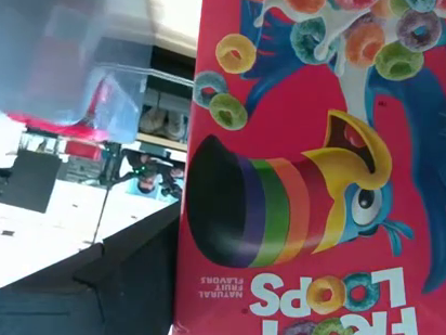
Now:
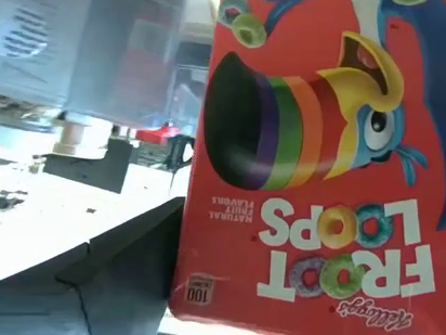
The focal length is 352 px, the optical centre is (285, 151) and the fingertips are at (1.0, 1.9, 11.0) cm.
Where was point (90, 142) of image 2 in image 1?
out of view
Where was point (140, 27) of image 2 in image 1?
[57, 15]
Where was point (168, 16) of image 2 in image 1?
[90, 1]
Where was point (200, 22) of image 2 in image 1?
[133, 14]
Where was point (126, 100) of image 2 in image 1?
[40, 99]
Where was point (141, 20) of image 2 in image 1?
[59, 7]
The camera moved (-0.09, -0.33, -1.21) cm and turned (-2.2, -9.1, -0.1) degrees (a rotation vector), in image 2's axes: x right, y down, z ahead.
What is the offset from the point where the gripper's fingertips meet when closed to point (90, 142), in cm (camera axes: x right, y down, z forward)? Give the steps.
In image 1: out of view, so can't triangulate
Estimated depth ≈ 24.7 cm
Right of the camera = (x - centre x) × depth / focal length = (90 - 285) × 24.7 / 352 = -13.7 cm
Down from the camera = (y - centre y) × depth / focal length = (142 - 151) × 24.7 / 352 = -0.6 cm
From the fingertips = (right, down, depth) - fingertips = (-13.7, -0.6, 24.7) - (1.0, 1.9, 11.0) = (-14.7, -2.5, 13.7) cm
Between the fingers? no
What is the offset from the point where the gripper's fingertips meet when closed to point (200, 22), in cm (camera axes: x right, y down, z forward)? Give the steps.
In image 1: (133, 14)
Lens distortion: small
Without the rotation = (133, 14) rotated by (2.2, 9.1, 0.1) degrees = (194, 6)
Disparity in y = 6 - 22 = -16 px
Pixels from centre = 6 - 151 = -145 px
Depth = (focal length × move down - pixels from centre × move ahead) / disparity = (352 × (-0.33) - (-145) × (-1.21)) / (-16) = (-116.16 - 175.45) / (-16) = -291.61 / (-16) = 18.2 cm
Right of the camera = (x - centre x) × depth / focal length = (200 - 285) × 18.2 / 352 = -4.4 cm
Down from the camera = (y - centre y) × depth / focal length = (22 - 151) × 18.2 / 352 = -6.7 cm
From the fingertips = (right, down, depth) - fingertips = (-4.4, -6.7, 18.2) - (1.0, 1.9, 11.0) = (-5.4, -8.6, 7.2) cm
Between the fingers? no
